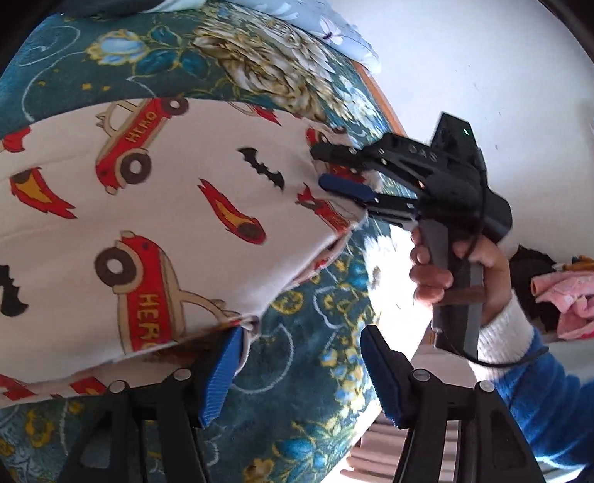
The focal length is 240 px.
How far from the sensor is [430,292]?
160 millimetres

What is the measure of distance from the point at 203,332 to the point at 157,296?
0.03m

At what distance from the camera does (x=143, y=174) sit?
11.3 centimetres

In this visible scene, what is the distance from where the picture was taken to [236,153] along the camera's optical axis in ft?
0.54

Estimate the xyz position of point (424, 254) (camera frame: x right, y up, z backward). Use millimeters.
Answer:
(100, -9, -168)

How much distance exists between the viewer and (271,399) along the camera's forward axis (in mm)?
137

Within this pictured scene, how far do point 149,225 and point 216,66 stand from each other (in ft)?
0.59

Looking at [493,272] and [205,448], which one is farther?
[493,272]

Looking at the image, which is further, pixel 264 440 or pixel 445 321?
pixel 445 321

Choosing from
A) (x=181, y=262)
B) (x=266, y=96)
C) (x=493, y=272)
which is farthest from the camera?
(x=266, y=96)

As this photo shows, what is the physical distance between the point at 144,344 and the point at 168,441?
58mm

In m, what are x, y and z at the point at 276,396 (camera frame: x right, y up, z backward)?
(-0.015, -0.107, -0.141)

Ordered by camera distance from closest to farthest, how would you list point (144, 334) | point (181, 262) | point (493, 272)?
point (144, 334) < point (181, 262) < point (493, 272)

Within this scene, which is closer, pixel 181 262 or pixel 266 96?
pixel 181 262

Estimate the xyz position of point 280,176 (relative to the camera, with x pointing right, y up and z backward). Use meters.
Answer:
(-0.013, 0.051, -0.184)

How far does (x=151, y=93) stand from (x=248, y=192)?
0.11 metres

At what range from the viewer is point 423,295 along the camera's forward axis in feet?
0.54

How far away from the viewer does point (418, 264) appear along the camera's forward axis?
0.17 metres

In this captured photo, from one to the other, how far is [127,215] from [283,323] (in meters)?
0.12

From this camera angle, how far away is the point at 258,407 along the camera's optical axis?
128 mm

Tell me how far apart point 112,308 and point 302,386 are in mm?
144

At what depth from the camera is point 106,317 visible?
7.8 centimetres

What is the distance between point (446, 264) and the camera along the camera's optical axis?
0.518 feet
